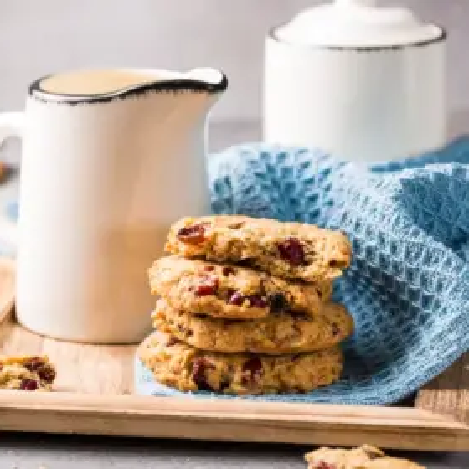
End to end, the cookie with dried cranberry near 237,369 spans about 7.6 centimetres.
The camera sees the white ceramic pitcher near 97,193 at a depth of 96.5 centimetres.
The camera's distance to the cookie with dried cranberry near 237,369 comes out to 89.7 centimetres.
